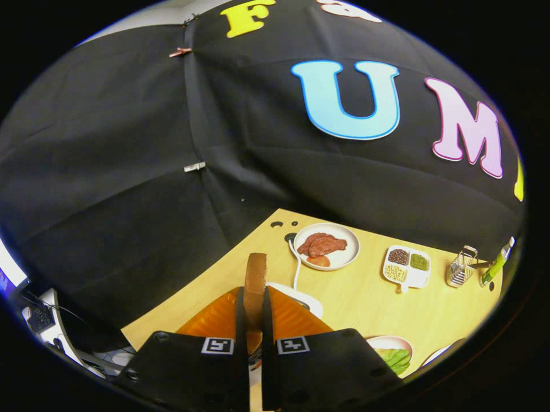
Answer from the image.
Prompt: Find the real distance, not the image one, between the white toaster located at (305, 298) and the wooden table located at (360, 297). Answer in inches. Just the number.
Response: 9.3

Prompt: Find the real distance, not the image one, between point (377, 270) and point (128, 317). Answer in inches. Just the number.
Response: 40.9

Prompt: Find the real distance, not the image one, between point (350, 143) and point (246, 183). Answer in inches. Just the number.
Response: 20.1

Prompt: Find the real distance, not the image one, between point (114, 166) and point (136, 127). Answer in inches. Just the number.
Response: 7.4

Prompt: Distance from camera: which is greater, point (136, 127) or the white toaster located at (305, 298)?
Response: point (136, 127)

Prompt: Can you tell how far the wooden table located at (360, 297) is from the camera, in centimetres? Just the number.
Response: 37.2

